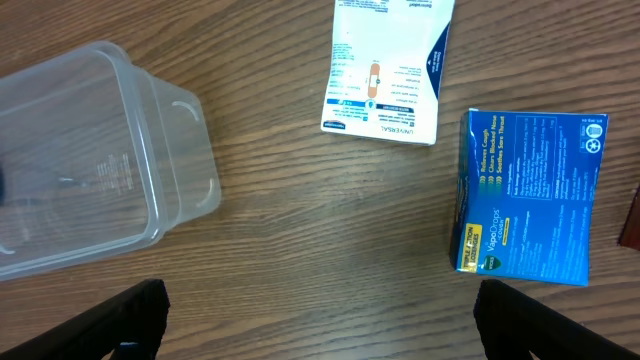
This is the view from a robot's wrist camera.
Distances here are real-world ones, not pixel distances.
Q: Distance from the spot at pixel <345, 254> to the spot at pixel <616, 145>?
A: 21 centimetres
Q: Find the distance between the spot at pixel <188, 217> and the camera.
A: 25 centimetres
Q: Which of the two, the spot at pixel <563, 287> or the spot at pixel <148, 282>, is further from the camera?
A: the spot at pixel <563, 287>
